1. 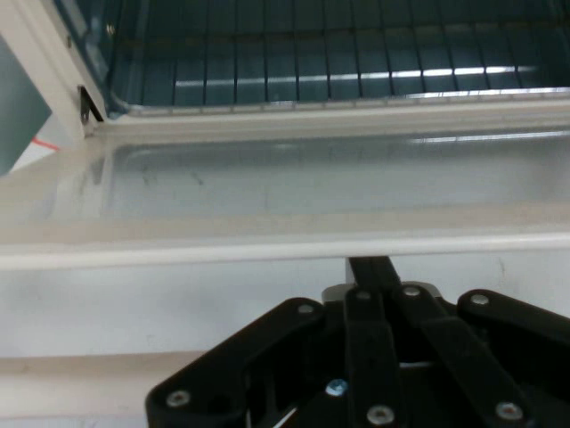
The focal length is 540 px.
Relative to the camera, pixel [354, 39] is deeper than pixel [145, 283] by 7 centimetres.
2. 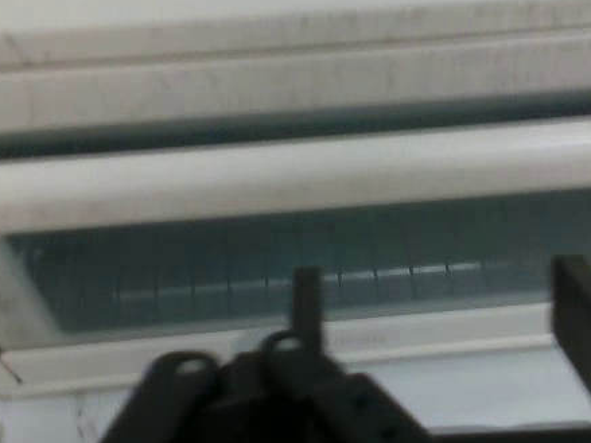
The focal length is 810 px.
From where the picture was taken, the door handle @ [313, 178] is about 28 centimetres away.
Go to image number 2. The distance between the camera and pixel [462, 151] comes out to 27 centimetres.
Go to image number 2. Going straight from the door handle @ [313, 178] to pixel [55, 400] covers 33 centimetres.
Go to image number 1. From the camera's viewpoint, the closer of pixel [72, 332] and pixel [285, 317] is pixel [285, 317].
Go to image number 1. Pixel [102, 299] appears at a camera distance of 38 centimetres.
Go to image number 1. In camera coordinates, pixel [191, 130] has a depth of 39 centimetres.
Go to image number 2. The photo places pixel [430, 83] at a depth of 30 centimetres.
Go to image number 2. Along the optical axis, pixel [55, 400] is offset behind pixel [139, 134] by 22 centimetres.
